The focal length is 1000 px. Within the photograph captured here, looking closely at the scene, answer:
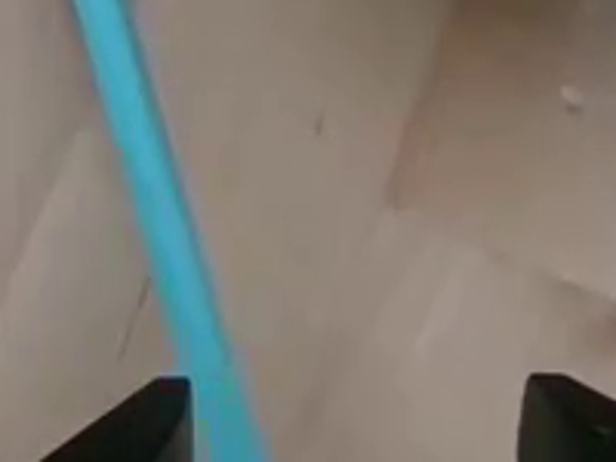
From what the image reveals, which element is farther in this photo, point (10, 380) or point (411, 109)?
point (411, 109)

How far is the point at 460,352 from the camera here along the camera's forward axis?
0.154m

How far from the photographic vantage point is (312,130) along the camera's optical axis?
0.501 feet

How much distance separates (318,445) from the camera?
0.145 m

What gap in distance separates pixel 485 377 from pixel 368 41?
0.055 m

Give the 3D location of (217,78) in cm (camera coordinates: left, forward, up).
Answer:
(1.4, 15.0, 2.3)

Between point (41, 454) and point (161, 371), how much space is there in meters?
0.020

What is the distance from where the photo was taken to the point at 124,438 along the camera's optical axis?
86 millimetres

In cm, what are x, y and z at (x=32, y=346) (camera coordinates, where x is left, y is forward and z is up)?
(3.8, 13.6, -1.6)

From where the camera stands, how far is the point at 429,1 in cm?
16.2

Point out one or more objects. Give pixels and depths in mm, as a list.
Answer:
- teal pencil (164, 232): 143 mm

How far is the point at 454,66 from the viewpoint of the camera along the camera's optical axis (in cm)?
16.1

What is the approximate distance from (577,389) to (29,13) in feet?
0.303

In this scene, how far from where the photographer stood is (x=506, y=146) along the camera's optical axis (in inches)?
6.37

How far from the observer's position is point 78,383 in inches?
5.38
